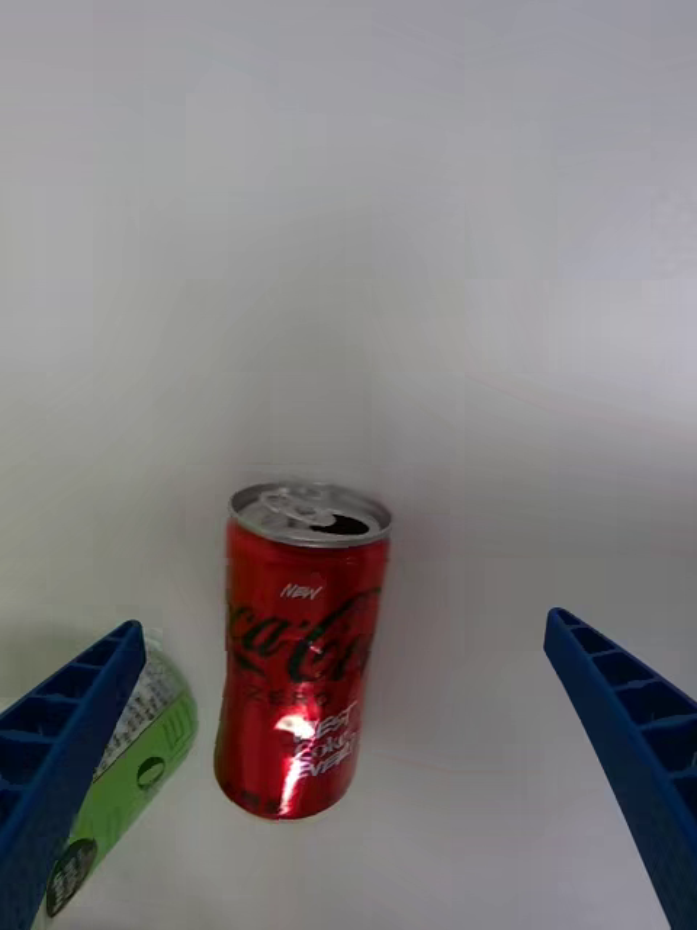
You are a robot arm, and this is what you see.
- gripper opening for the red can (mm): 45
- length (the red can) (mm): 112
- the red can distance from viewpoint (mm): 166
